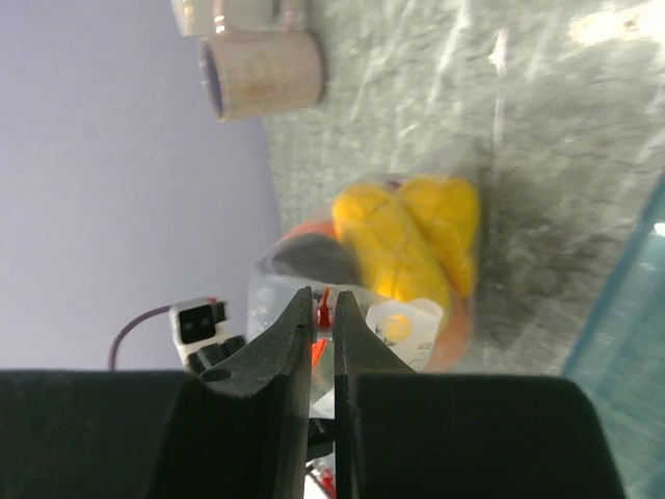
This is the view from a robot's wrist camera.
Give the depth of the spot at pixel (579, 101) relative to the camera. (in cm) Digits only.
21.6
Where along the depth axis is the spot at pixel (294, 364), counting from the camera? (in cm) Digits only.
8.0
Looking from the camera, how much further away is the spot at pixel (276, 153) than the spot at pixel (596, 152)? (in cm) Digits only.
46.0
Which one is deeper in the image, the spot at pixel (431, 108) or the spot at pixel (79, 334)?
spot at pixel (79, 334)
